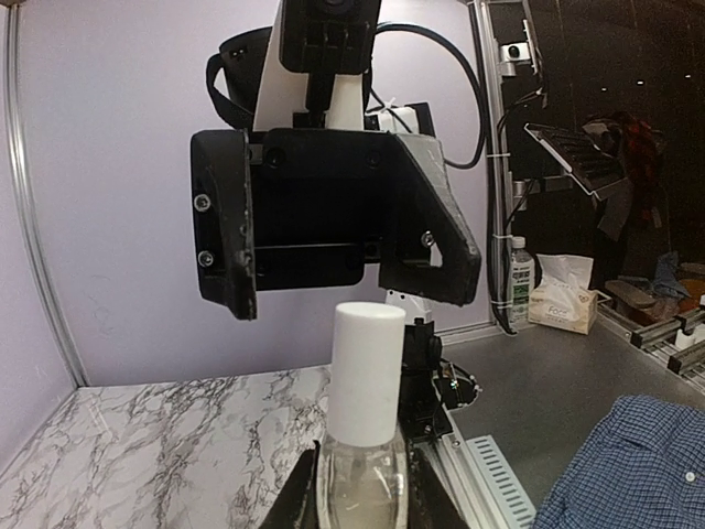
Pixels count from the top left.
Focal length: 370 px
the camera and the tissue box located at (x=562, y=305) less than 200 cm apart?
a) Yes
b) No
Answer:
a) Yes
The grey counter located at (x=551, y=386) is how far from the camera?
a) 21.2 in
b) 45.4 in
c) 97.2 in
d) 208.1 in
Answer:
a) 21.2 in
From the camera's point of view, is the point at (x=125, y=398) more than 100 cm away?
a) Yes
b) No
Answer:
b) No
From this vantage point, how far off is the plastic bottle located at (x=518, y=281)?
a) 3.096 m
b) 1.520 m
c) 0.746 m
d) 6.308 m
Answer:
c) 0.746 m
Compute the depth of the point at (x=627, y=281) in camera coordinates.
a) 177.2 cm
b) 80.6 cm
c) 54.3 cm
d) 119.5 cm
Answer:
d) 119.5 cm
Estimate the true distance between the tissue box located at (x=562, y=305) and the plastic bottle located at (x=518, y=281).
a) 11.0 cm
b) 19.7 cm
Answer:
a) 11.0 cm
